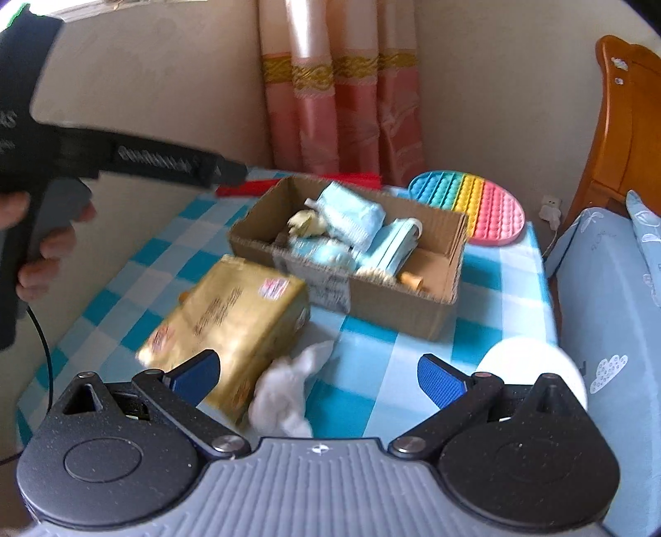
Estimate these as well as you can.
From where the picture was taken, the cardboard box located at [398, 308] is about 26.8 cm away.
The width across the face mask located at [354, 219] works out to 5.4 cm.
The distance separating the cardboard box located at [398, 308] and the face mask located at [354, 219] is roughly 11.5 cm.
Weighing the face mask located at [354, 219] against the gold tissue pack located at [248, 312] for camera distance, the nearer is the gold tissue pack.
